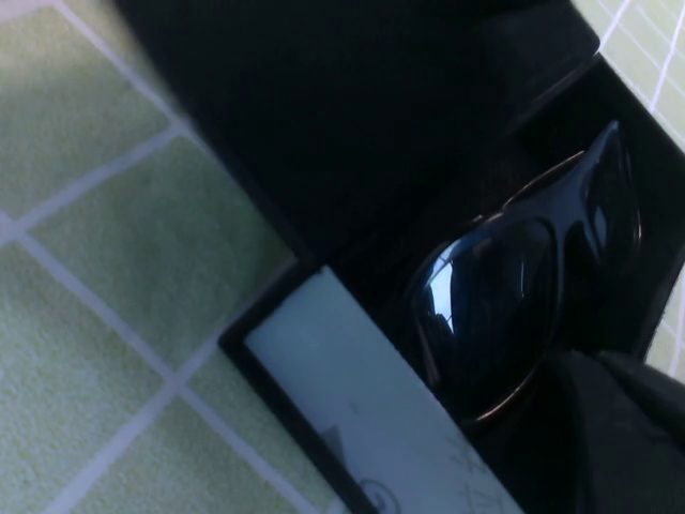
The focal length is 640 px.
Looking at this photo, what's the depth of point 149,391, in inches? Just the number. 4.6
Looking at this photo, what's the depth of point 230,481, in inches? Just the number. 4.6
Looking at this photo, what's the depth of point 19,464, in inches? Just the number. 3.9
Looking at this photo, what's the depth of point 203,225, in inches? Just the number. 5.5
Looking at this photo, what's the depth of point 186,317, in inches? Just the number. 5.0
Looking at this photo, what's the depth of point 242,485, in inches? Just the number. 4.6
